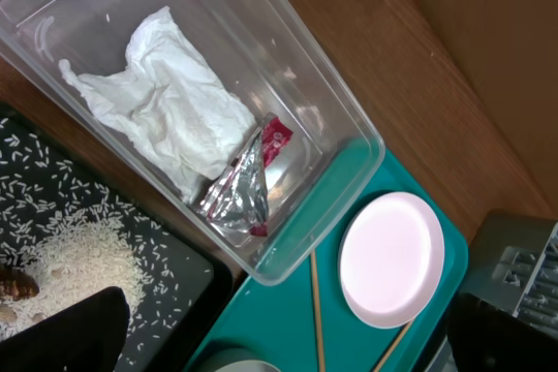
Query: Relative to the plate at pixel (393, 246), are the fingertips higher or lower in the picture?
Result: The fingertips are lower in the picture.
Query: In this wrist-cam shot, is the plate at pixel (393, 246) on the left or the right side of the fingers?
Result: My answer: right.
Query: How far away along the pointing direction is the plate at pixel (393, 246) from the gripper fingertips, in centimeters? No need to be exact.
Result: About 32 cm along the axis.
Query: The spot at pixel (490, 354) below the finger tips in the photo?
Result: Yes.
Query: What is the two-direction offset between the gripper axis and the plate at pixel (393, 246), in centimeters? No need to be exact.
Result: It's 15 cm right and 21 cm down in the gripper's frame.
